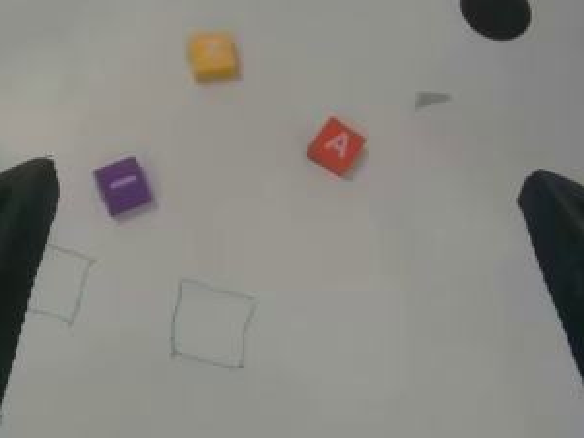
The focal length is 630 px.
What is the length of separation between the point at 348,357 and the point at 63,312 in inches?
7.33

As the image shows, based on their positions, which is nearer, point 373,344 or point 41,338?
point 41,338

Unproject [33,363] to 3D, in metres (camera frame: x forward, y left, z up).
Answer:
(0.379, 0.160, -0.090)

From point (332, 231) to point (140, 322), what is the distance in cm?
14.4

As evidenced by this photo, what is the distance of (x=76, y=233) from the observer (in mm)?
405

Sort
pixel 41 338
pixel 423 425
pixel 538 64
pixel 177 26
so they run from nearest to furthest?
pixel 41 338 < pixel 423 425 < pixel 177 26 < pixel 538 64

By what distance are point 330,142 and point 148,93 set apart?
0.439ft

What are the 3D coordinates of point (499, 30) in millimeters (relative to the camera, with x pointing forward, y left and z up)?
(513, -164, 150)

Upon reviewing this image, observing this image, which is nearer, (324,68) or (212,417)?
(212,417)

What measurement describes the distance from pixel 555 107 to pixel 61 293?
0.39 meters

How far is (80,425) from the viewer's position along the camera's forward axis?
374 mm

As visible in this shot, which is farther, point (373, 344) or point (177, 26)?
point (177, 26)

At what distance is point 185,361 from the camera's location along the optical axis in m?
0.40

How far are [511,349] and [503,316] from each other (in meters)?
0.02

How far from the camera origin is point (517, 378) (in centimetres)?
43.4

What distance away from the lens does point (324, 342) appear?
417 mm

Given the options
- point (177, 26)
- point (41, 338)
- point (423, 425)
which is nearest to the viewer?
point (41, 338)

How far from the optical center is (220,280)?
41.5 centimetres

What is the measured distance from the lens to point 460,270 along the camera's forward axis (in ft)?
1.47

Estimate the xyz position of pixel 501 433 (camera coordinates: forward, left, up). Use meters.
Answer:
(0.422, -0.135, -0.140)

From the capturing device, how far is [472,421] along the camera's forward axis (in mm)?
420

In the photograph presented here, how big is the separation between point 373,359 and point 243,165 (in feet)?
0.52

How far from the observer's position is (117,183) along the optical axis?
403mm
